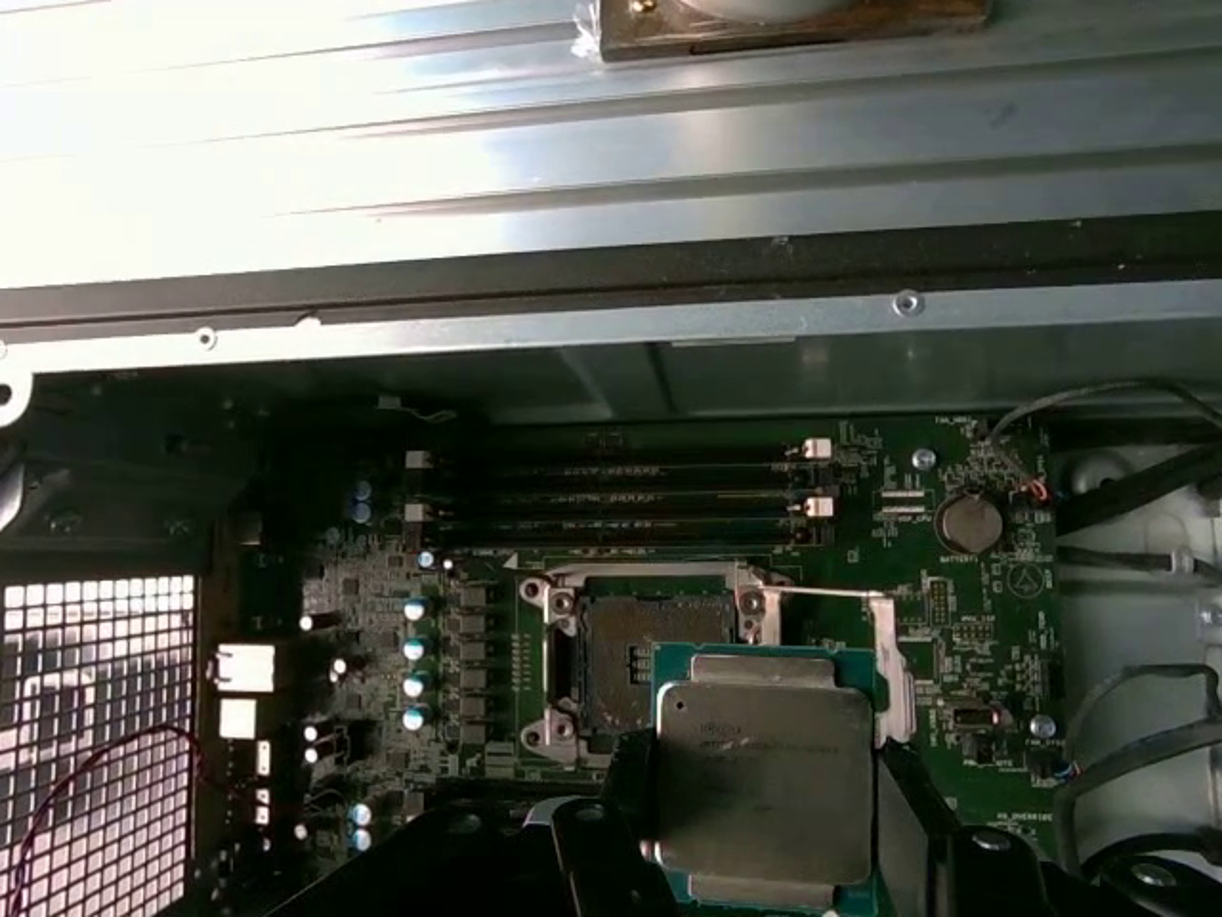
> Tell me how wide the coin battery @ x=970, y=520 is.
22 mm.
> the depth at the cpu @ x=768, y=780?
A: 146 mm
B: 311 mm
A
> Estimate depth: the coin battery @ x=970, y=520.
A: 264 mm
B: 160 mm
A
